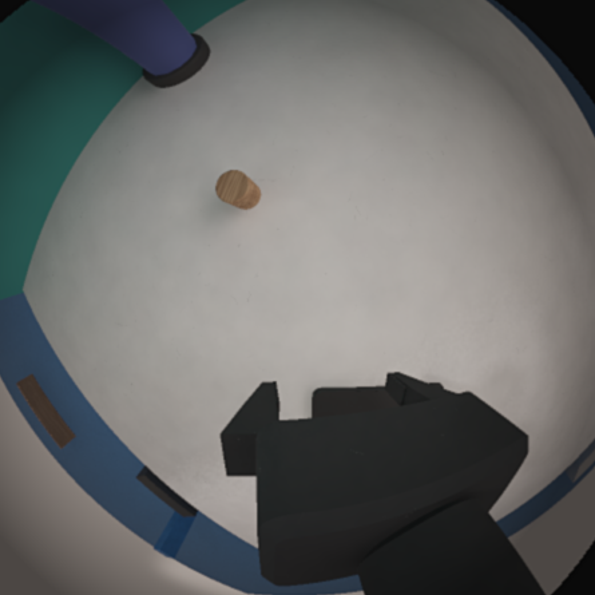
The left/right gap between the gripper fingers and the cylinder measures 6.9 centimetres to the left.
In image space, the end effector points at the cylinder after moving up.
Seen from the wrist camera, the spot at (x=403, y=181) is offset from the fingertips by 8.6 centimetres to the right.
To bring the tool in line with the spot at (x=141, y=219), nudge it left.
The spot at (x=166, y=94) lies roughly 36.6 centimetres from the fingertips.
